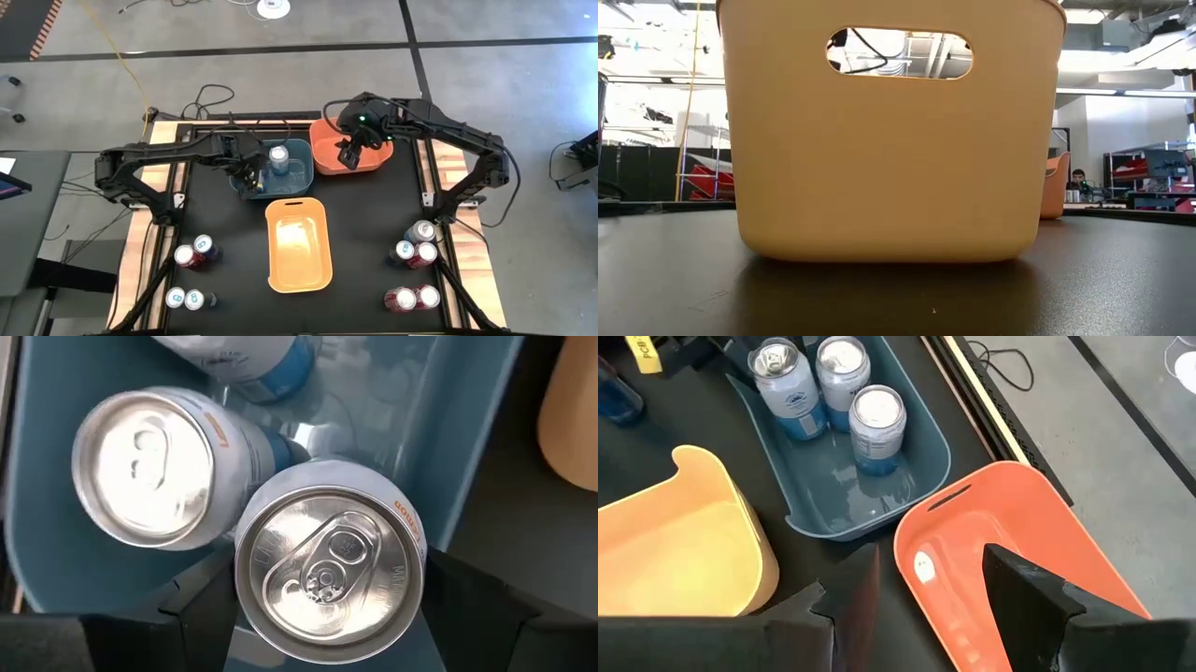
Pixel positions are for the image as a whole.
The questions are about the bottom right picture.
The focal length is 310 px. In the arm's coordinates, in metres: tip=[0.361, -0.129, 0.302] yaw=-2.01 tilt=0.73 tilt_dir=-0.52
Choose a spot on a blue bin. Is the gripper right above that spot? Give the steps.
Blue bin: at (915, 447)
Spot straight below the gripper: (892, 604)
Offset right in the image ≈ 0.023 m
Offset up in the image ≈ 0.191 m
Image right, in the arm's axes = (cos(yaw), sin(yaw)) = (cos(-2.01), sin(-2.01)) = (-0.425, -0.905)
Image up, in the arm's axes = (-sin(yaw), cos(yaw)) = (0.905, -0.425)
Move = offset right * image right + offset up * image up = 0.023 * (-0.425, -0.905) + 0.191 * (0.905, -0.425) = (0.163, -0.102) m
New position = tip + move = (0.361, -0.129) + (0.163, -0.102) = (0.524, -0.231) m
Length of the move = sqrt(0.163^2 + (-0.102)^2) = 0.192 m
Lined up (within 0.02 m)? 0.192 >= 0.02, so no
